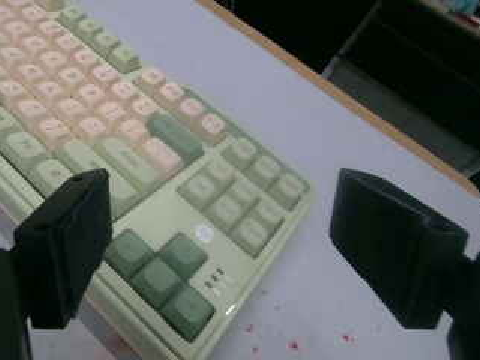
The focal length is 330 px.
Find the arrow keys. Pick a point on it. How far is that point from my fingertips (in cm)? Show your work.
Where the fingertips would meet: at (221, 198), depth ≈ 11.2 cm
Arrow keys: at (159, 273), depth ≈ 14.7 cm
Forward = object depth − fingertip depth = 14.7 − 11.2 = 3.5 cm
Right of the fingertips ≈ -2.5 cm
Down from the fingertips ≈ 3.6 cm
Straight-line distance = √(forward² + right² + down²) = √(3.5² + (-2.5)² + 3.6²) = 5.6 cm
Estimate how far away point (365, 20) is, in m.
1.380
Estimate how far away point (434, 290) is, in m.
0.070
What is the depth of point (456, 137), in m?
1.386
